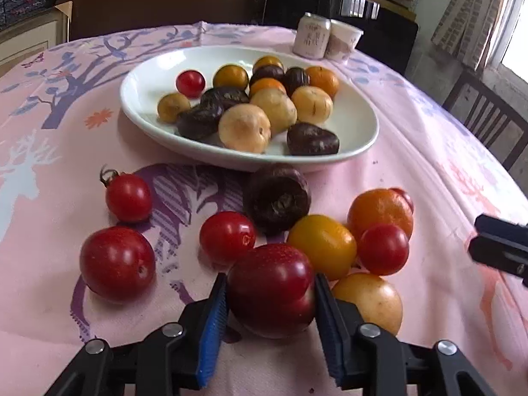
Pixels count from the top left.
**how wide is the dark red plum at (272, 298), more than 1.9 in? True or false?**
false

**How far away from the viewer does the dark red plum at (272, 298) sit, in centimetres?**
10 cm

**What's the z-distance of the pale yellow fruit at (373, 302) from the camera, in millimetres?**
116 mm

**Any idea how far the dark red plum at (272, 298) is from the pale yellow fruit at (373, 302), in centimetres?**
5 cm

